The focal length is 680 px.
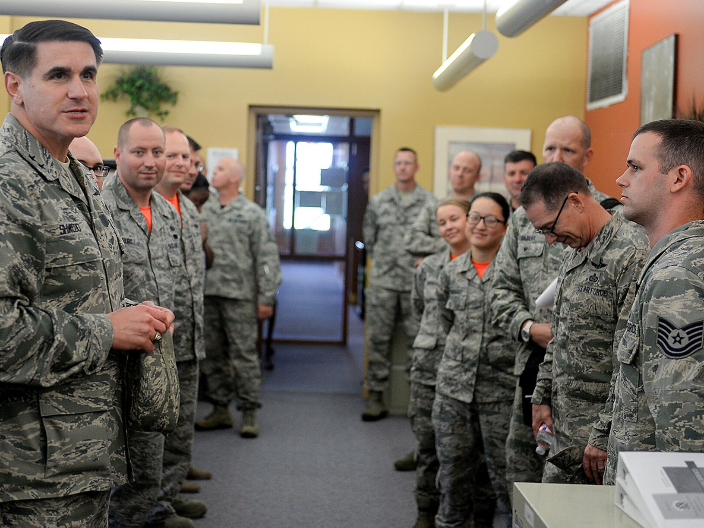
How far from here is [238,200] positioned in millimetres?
4552

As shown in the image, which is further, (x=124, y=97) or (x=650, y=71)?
(x=124, y=97)

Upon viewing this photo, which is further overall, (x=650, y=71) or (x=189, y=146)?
(x=650, y=71)

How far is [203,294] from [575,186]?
9.14 ft

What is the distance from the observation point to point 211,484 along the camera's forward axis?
3.49m

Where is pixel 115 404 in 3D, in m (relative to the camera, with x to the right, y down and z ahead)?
(-0.51, 0.30, 1.44)

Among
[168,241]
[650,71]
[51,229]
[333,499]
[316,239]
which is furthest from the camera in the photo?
[316,239]

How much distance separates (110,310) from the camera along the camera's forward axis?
1473 mm

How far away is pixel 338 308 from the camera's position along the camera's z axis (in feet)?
28.0

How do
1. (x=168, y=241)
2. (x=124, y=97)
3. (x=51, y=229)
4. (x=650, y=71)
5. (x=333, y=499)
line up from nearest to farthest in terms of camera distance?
(x=51, y=229), (x=168, y=241), (x=333, y=499), (x=650, y=71), (x=124, y=97)

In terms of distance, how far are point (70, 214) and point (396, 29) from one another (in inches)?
187

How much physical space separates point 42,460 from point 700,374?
1.27 m

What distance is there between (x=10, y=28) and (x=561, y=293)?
17.2ft

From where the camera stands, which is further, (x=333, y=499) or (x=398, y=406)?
(x=398, y=406)

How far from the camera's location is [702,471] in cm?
116

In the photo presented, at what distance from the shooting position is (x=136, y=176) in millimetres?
2531

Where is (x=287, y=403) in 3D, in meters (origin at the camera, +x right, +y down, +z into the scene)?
(-0.49, 1.05, 5.10)

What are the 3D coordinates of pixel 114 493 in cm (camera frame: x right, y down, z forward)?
(-86, 83, 244)

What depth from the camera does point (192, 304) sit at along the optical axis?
2.90 meters

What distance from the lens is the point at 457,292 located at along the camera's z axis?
2780mm

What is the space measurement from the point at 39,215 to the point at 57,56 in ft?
1.14

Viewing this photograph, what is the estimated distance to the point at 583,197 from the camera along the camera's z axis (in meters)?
2.00

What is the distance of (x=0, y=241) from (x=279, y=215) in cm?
613
